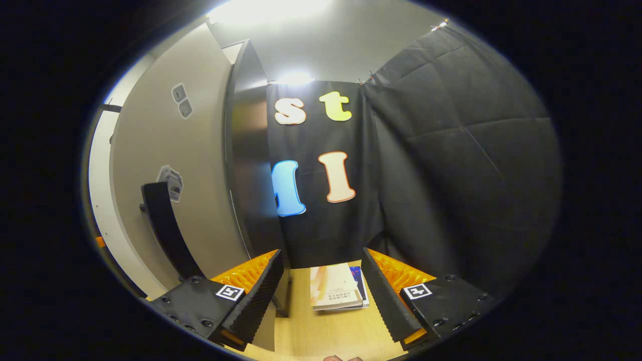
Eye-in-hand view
Operator: distance camera the surface at [222, 106]
Give it in millimeters.
Robot: approx. 264mm
Operator: Is the surface at [238, 164] less than 100mm away from where the picture was taken?
Robot: no
Operator: Distance of the surface at [221, 175] from the lens? Give it in millimeters.
Robot: approx. 285mm
Operator: Does the surface at [206, 283] appear deeper in the image than the surface at [288, 162]?
Robot: no
Operator: Which is at a greater distance from the camera, the surface at [297, 92] or the surface at [294, 290]?
Robot: the surface at [297, 92]
